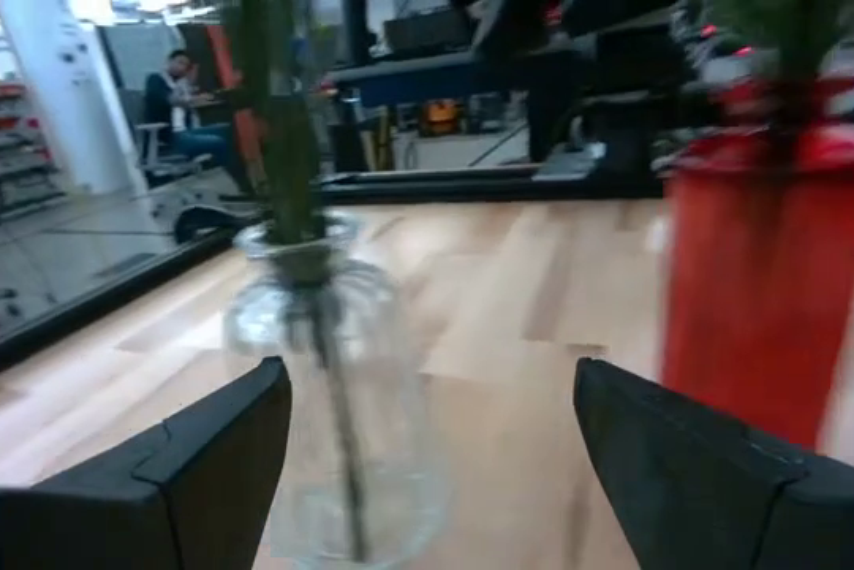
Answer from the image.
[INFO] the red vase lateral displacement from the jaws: 9.8 cm to the right
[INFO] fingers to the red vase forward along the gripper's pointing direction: 4.4 cm
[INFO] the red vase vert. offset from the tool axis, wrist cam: 1.8 cm up
